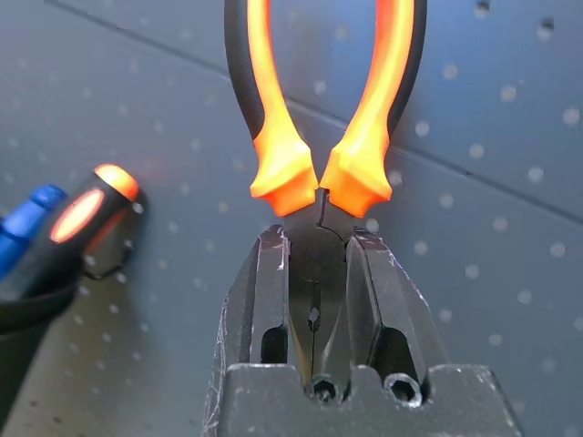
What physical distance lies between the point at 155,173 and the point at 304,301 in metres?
0.127

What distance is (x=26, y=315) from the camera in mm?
145

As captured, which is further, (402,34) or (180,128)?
(180,128)

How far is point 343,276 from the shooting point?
115mm

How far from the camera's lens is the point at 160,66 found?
0.612 ft

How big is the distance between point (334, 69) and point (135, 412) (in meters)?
0.254

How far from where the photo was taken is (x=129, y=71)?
0.631 ft

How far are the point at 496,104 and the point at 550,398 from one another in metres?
0.135

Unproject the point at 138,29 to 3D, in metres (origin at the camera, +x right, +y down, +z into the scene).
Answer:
(-0.076, -0.098, 0.186)

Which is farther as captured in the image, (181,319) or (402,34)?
(181,319)

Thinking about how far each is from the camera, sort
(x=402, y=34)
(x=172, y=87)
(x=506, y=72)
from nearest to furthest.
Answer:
(x=402, y=34) → (x=506, y=72) → (x=172, y=87)

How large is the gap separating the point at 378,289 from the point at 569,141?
0.381 feet

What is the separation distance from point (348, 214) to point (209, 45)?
12.1 cm

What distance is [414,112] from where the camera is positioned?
157 mm

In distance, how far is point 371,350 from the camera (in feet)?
0.269

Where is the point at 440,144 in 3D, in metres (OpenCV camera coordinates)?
(0.068, -0.032, 0.156)

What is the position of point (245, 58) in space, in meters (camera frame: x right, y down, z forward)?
(-0.010, -0.042, 0.094)

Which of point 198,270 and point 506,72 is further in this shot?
point 198,270

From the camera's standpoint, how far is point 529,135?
146mm

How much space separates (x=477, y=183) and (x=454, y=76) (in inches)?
1.83

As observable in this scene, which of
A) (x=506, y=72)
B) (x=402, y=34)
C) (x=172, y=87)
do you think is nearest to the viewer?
(x=402, y=34)

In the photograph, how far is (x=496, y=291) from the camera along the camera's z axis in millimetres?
161

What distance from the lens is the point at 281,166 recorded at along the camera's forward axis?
0.098 meters
